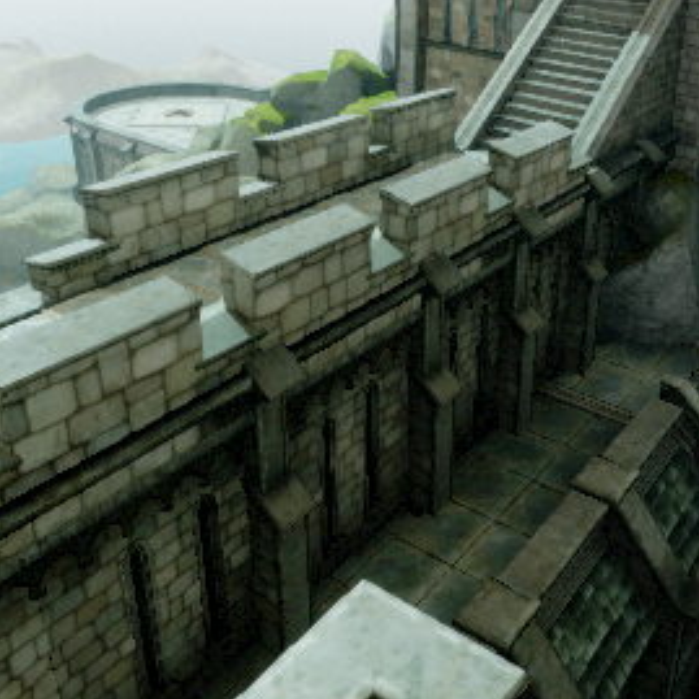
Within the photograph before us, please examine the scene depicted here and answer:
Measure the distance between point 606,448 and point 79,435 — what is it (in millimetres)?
10740

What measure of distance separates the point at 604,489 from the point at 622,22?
11521 mm

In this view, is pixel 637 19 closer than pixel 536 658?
No

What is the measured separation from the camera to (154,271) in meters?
13.6

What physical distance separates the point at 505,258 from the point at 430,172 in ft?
8.87

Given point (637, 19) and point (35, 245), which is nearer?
point (637, 19)

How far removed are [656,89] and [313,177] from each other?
910 centimetres

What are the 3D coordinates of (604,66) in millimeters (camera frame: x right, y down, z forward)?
(5993, -6722, 18347)

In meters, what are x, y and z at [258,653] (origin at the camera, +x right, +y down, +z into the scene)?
(-1.13, 4.29, 13.45)

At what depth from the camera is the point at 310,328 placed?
11.7 m

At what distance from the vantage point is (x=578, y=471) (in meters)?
16.2

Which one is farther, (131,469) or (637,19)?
(637,19)

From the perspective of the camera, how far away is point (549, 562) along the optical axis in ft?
44.1

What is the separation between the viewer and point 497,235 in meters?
14.4

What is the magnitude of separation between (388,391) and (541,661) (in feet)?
15.3

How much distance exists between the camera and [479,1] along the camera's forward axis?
76.3 feet

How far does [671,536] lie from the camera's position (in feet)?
52.5

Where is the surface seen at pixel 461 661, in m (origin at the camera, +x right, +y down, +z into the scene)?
(0.70, 1.80, 5.20)

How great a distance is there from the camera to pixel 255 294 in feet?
35.2

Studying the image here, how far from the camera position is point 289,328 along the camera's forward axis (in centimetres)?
1137

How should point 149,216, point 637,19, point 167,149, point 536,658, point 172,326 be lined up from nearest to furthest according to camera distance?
1. point 172,326
2. point 536,658
3. point 149,216
4. point 637,19
5. point 167,149

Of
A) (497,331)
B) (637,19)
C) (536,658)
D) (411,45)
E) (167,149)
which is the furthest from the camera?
(167,149)

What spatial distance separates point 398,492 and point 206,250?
211 inches
